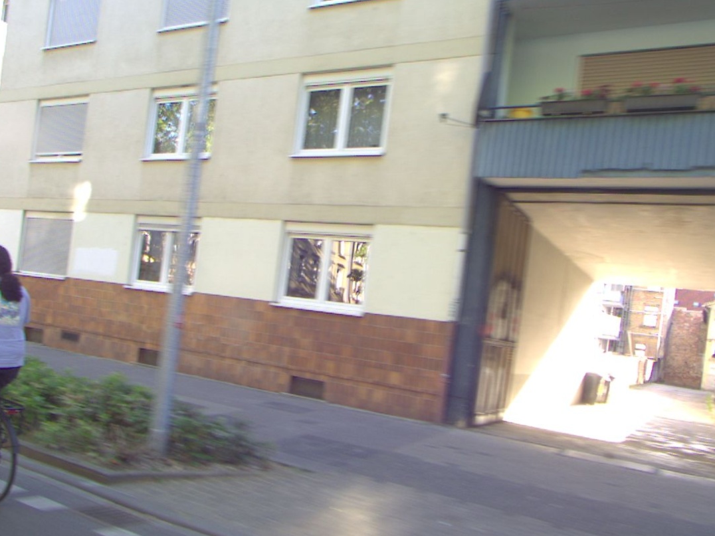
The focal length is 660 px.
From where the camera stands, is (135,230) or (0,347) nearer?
(0,347)

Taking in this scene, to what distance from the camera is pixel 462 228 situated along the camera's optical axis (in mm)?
10981

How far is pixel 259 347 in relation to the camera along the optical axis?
41.1ft

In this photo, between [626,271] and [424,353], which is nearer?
[424,353]

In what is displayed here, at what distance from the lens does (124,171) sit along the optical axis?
14867 millimetres

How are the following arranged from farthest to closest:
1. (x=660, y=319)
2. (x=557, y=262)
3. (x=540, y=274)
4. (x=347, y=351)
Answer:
(x=660, y=319)
(x=557, y=262)
(x=540, y=274)
(x=347, y=351)

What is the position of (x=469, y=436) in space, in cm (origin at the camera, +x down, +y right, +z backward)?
(247, 170, -991)

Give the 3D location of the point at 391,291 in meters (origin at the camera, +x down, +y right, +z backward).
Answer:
(0.40, 0.59, -11.43)

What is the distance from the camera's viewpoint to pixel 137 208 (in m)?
14.5

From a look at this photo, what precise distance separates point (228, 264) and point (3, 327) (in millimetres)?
8561

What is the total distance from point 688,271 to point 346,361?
9.81m

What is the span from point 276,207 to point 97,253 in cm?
501

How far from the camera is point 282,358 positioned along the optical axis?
12242 millimetres

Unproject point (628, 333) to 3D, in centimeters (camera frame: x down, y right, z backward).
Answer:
(597, 2538, -6307)

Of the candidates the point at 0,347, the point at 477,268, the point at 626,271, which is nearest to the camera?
the point at 0,347

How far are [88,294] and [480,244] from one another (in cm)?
924

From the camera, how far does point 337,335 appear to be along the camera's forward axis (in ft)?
38.6

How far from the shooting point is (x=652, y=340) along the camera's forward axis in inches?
2491

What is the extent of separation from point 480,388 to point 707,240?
5473 mm

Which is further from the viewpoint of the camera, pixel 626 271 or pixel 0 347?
pixel 626 271

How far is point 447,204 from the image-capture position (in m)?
11.2

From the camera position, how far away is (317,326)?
39.2 ft

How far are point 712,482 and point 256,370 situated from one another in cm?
766
